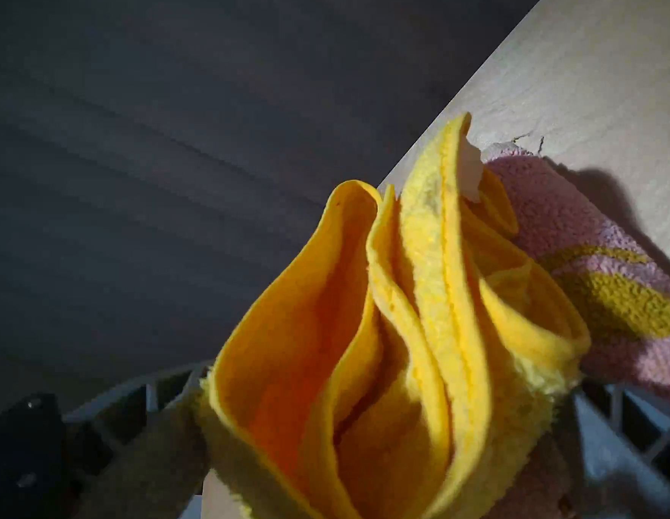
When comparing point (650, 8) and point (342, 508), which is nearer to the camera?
point (342, 508)

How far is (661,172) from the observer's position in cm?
14.3

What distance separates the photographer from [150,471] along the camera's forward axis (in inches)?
2.71

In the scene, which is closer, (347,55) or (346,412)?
(346,412)

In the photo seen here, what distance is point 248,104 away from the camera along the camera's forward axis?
0.885 metres

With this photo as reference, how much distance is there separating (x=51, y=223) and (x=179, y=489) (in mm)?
1389

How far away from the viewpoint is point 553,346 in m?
0.070

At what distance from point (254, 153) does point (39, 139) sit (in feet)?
1.914

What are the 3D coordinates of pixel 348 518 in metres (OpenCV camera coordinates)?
(0.002, 0.050, 0.067)

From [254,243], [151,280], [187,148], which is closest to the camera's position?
[187,148]

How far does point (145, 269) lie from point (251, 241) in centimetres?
41.7

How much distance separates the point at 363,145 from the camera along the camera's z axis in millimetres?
971

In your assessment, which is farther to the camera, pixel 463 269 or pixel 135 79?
pixel 135 79

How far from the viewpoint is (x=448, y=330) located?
0.256ft

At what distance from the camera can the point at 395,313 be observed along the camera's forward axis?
8.8 centimetres

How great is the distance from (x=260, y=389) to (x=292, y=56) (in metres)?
0.859

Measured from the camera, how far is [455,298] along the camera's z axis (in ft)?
0.257

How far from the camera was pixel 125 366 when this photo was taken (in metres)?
1.871

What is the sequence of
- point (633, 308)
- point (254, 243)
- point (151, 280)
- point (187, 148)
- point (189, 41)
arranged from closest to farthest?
point (633, 308)
point (189, 41)
point (187, 148)
point (254, 243)
point (151, 280)

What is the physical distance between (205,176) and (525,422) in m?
1.077

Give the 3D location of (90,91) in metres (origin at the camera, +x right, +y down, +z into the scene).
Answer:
(-0.596, -0.398, 0.840)

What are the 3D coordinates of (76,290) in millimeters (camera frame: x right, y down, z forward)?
(-1000, 121, 1400)

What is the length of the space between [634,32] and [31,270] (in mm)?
1744
